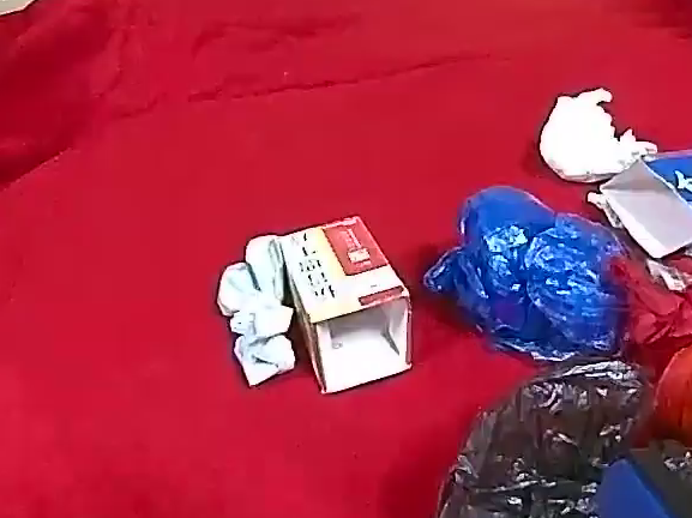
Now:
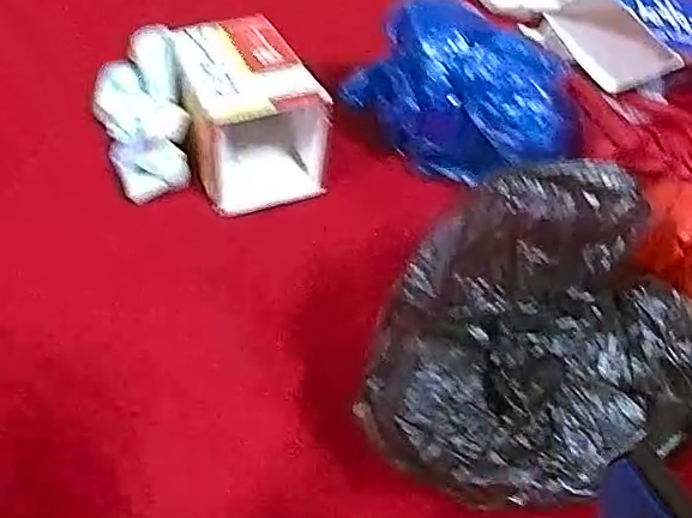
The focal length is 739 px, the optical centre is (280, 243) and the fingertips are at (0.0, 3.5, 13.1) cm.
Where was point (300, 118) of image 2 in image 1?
[388, 308]
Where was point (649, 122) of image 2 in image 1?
[688, 287]
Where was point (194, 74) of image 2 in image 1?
[298, 276]
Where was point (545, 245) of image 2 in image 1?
[566, 430]
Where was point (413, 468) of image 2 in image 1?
out of view
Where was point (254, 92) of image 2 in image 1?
[347, 293]
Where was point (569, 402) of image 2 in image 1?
out of view
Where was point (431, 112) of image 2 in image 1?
[497, 299]
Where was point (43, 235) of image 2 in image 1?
[176, 416]
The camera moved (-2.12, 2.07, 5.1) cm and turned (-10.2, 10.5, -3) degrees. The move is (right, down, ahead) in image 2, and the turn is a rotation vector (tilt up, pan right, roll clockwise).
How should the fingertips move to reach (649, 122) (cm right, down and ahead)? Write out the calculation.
Match in image 1: (688, 287)
Lens distortion: noticeable, but triangulation still works here
With the camera's turn undone = (688, 287) rotated by (10.2, -10.5, 3) degrees = (527, 173)
Disparity in x = 527 - 649 = -122 px
Pixels from centre = 527 - 280 = 247 px
Depth = (focal length · move right - pixels from centre · move ahead) / disparity = (739 · (-2.12) - 247 · 5.1) / (-122) = (-1566.68 - 1259.7) / (-122) = -2826.38 / (-122) = 23.2 cm
Right of the camera ≈ 12.8 cm
Down from the camera ≈ -4.2 cm
Offset = (right, down, depth) - fingertips = (12.8, -4.2, 23.2) - (0.0, 3.5, 13.1) = (12.8, -7.7, 10.1) cm
Would the fingertips close on that exact spot? no
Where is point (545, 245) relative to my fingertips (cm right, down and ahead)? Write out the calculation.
Match in image 1: (566, 430)
Lens distortion: too large to triangulate
Estimated depth ≈ 17.1 cm
Right of the camera ≈ 6.4 cm
Down from the camera ≈ 0.0 cm
Offset = (right, down, depth) - fingertips = (6.4, 0.0, 17.1) - (0.0, 3.5, 13.1) = (6.4, -3.5, 4.0) cm
Would the fingertips close on that exact spot? no
